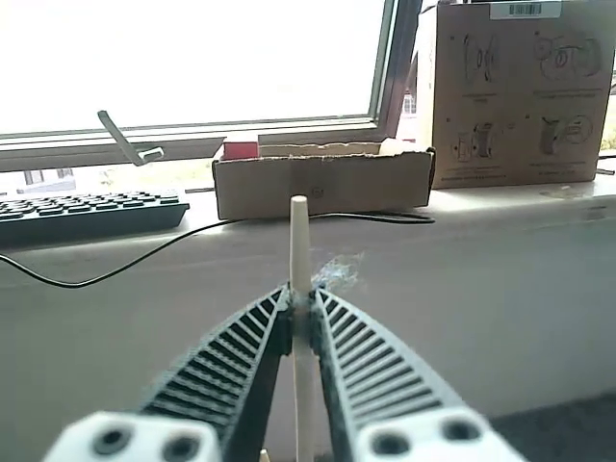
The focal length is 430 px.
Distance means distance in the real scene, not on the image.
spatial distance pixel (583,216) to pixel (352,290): 23.9cm
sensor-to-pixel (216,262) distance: 36.2cm
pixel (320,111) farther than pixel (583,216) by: 33.0cm
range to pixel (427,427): 7.6cm
